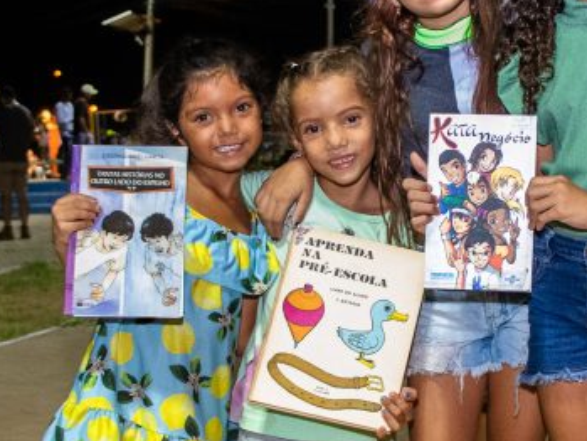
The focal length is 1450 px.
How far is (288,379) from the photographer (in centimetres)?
316

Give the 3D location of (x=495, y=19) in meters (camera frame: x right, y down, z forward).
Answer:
(0.45, -0.45, 3.23)

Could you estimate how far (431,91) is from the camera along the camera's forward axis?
10.8ft

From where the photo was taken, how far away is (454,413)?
3.32m

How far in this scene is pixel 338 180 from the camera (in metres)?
3.34

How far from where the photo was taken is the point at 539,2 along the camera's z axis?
3.17 metres

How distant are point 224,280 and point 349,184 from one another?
0.36m

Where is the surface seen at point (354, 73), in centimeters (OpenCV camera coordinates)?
(14, -34, 332)

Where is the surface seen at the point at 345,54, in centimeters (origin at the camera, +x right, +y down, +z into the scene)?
(12, -38, 335)

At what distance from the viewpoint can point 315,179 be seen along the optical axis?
3426 millimetres

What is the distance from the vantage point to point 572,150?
308cm

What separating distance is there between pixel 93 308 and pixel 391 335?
25.4 inches

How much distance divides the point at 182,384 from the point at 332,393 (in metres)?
0.38

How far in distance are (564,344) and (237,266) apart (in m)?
0.77

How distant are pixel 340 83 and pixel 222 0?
4016 cm

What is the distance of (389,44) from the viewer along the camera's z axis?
3306 millimetres

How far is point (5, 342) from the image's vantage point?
34.8 ft

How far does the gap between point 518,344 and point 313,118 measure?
2.31 ft
